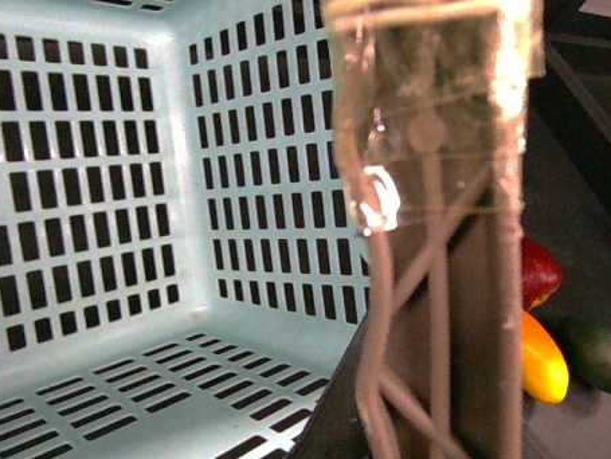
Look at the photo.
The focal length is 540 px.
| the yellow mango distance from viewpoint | 0.509 metres. |
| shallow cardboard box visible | No. |
